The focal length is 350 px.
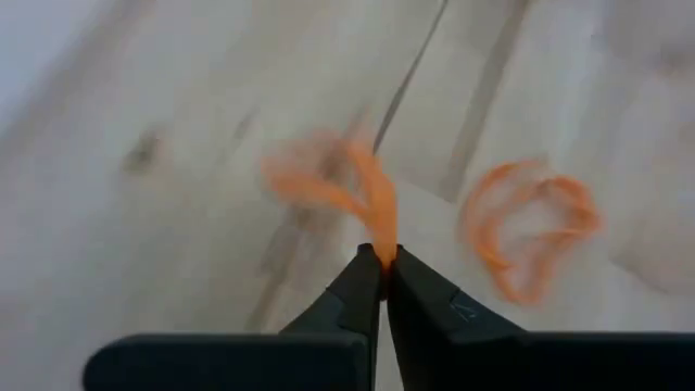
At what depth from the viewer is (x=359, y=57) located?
179 millimetres

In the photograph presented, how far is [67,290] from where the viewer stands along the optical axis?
0.428 ft

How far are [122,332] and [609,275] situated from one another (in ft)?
0.743

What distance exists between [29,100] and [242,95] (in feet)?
0.275

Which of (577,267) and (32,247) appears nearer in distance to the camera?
(32,247)

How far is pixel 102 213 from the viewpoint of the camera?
0.138 m

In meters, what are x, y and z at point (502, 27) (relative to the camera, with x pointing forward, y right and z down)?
(0.203, 0.088, -0.100)

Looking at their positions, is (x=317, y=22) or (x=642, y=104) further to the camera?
(x=642, y=104)

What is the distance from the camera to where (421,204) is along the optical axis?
0.168 metres

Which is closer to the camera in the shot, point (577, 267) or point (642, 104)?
point (577, 267)

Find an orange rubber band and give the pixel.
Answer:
(374, 212)

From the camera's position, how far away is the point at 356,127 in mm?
170

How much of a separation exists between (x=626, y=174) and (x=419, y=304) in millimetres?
196

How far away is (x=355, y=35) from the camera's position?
0.181 meters

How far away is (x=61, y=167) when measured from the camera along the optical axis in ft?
0.456

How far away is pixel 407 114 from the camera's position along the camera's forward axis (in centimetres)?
17.7

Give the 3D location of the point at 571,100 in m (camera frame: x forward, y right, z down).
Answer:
(0.202, 0.128, -0.057)

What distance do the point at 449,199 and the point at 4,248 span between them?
0.182 meters
